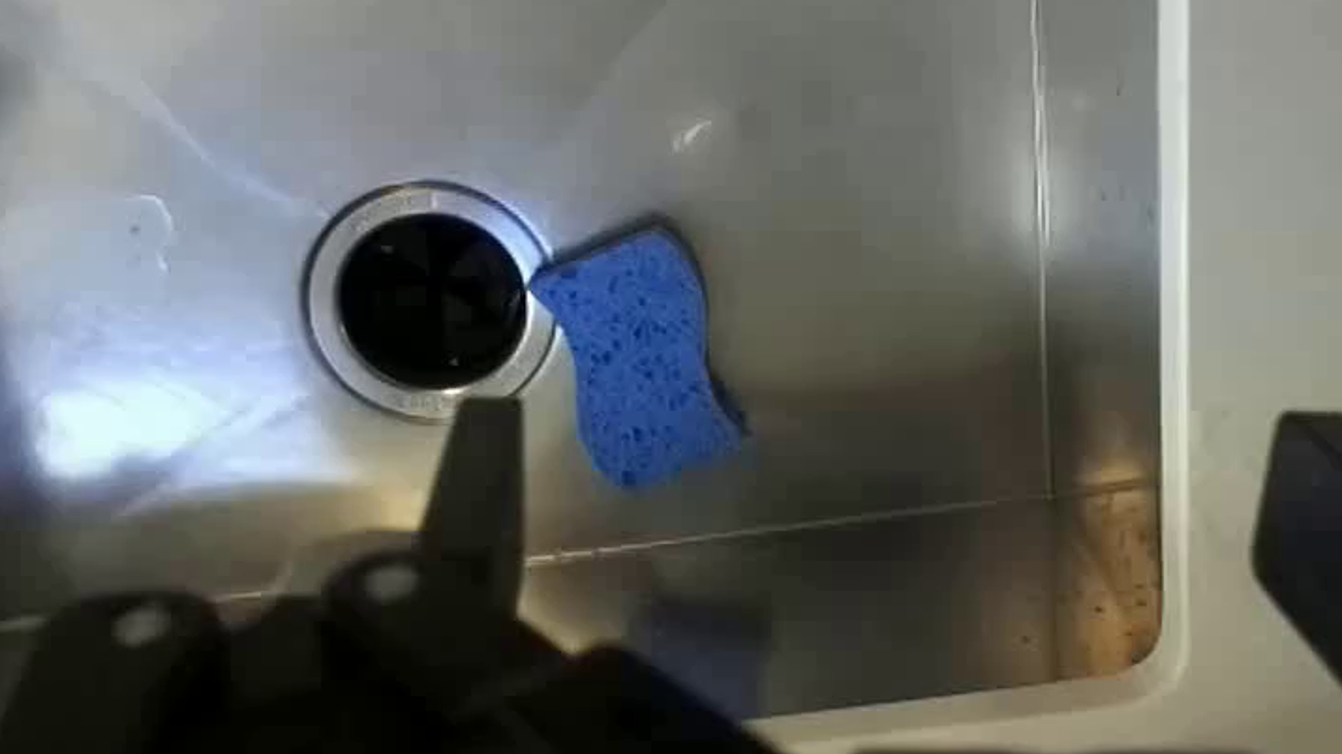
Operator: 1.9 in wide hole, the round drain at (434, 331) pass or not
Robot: no
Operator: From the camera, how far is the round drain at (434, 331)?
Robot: 25.6 in
